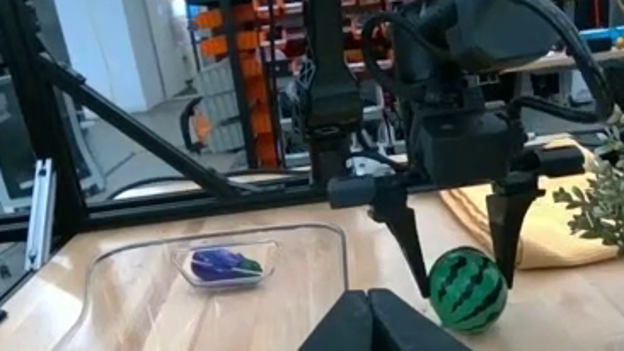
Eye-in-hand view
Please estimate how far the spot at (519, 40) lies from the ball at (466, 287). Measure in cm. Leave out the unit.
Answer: 17.3
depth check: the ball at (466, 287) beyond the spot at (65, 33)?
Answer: no
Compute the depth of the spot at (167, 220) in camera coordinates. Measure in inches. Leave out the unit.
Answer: 28.3
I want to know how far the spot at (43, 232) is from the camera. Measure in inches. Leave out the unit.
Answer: 25.8
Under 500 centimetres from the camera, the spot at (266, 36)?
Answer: yes
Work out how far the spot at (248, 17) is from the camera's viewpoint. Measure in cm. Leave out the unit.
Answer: 228.2
